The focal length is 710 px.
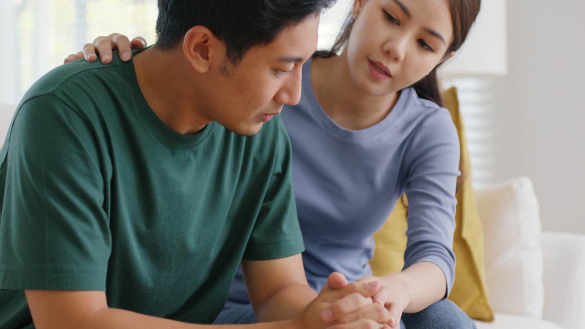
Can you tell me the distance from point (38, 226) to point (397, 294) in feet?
1.70

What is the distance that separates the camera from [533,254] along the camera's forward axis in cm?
185

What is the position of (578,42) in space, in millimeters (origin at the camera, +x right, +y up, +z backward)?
(1039, 444, -2531)

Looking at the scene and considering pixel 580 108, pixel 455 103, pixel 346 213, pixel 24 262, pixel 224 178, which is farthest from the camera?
pixel 580 108

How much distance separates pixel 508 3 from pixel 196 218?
2.01 m

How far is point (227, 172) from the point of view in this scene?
3.56ft

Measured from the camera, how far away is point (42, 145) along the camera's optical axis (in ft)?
2.91

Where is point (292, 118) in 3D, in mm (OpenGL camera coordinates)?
(0, 91, -1403)

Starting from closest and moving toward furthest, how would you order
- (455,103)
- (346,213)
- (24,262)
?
(24,262)
(346,213)
(455,103)

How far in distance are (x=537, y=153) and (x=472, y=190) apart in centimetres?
88

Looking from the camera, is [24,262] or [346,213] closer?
[24,262]

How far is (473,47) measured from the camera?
2.24m

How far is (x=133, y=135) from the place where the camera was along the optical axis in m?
0.98

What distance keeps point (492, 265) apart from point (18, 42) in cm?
343

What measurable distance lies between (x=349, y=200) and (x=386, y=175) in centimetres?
9

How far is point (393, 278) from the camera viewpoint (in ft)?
3.60

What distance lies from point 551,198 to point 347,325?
1946 millimetres

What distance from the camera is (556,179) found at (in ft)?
8.58

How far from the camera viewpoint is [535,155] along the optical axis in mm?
2659

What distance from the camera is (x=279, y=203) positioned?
1153 millimetres

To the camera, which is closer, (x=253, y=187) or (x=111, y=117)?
(x=111, y=117)

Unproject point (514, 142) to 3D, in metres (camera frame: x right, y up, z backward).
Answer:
(0.85, 0.09, -2.70)

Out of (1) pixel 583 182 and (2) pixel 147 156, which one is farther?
(1) pixel 583 182
